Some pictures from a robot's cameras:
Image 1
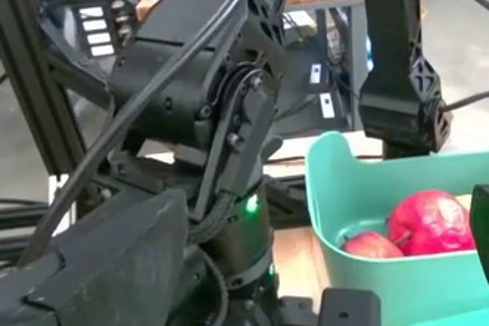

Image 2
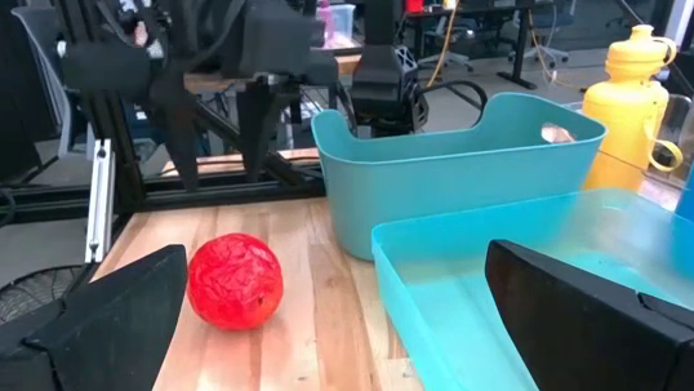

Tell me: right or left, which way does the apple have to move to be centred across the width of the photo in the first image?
left
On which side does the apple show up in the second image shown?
left
